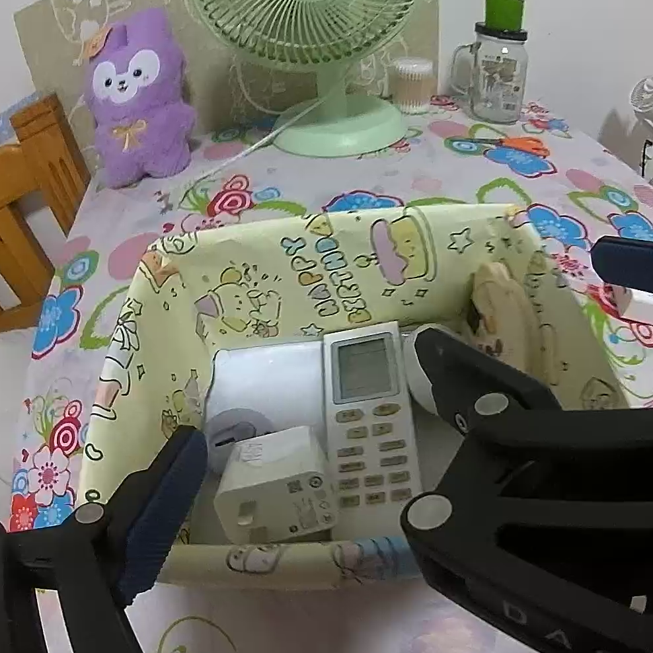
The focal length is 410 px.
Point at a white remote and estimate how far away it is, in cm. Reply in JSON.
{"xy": [373, 455], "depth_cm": 18.6}
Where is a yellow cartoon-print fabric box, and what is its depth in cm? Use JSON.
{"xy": [289, 279], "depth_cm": 21.1}
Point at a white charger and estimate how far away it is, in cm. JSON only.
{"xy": [273, 494], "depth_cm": 14.4}
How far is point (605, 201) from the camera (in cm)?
36.2
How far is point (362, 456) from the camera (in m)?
0.187
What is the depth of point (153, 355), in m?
0.172
